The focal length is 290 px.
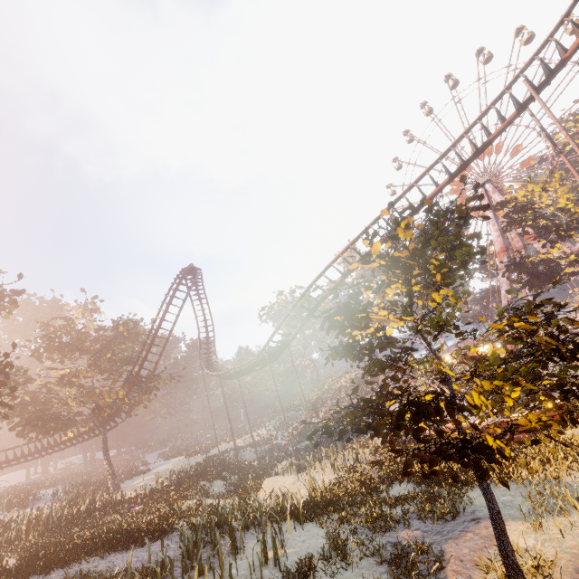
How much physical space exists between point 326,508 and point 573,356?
1059cm

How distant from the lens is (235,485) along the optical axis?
24.7 meters

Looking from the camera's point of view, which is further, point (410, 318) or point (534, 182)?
point (534, 182)

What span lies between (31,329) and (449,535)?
284 ft

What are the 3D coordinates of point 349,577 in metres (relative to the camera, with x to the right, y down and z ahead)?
(1.47, 7.02, 7.05)

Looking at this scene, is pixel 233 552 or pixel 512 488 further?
pixel 512 488

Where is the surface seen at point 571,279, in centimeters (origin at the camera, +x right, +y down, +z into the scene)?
(2780, -103, 2856)

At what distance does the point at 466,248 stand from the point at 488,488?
4855 millimetres

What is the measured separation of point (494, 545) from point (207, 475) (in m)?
24.1

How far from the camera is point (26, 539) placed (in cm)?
1709

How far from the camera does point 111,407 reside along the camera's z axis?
2864 cm

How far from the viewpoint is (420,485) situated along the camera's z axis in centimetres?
1277

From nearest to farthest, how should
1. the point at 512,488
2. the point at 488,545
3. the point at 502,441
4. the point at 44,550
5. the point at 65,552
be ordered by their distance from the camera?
the point at 502,441 < the point at 488,545 < the point at 512,488 < the point at 65,552 < the point at 44,550

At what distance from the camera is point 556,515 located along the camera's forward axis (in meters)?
6.80

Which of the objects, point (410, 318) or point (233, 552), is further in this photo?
point (233, 552)

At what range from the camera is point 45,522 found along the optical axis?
19.7m

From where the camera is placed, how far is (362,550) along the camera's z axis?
7980 millimetres

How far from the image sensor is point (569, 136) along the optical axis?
13836mm

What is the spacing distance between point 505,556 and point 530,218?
36.6 meters

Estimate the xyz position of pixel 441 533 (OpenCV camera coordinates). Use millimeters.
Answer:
(4182, 6688, 7941)

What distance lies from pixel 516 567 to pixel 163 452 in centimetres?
6831

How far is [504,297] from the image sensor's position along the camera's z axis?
149 ft

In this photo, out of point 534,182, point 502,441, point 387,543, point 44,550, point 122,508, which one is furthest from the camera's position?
point 534,182
